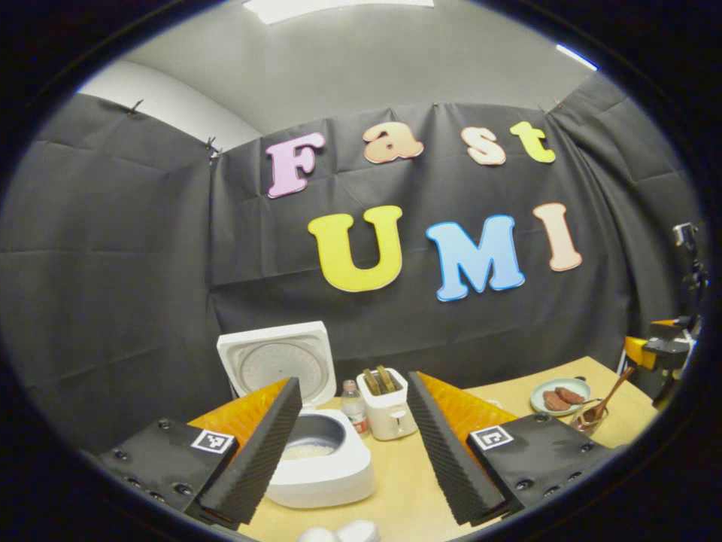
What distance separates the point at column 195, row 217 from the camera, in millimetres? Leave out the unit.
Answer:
953
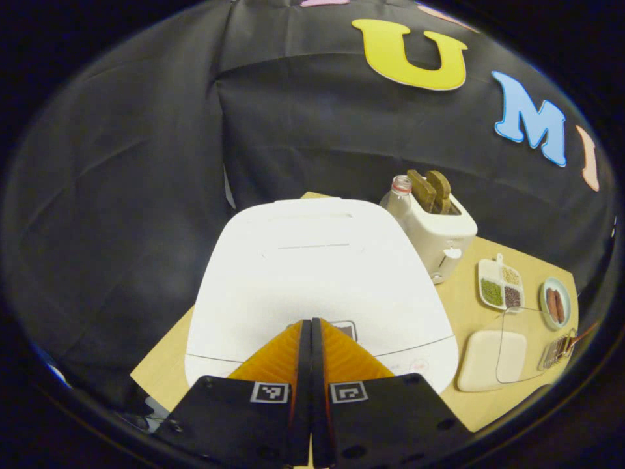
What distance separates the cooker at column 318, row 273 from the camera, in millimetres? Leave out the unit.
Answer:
198
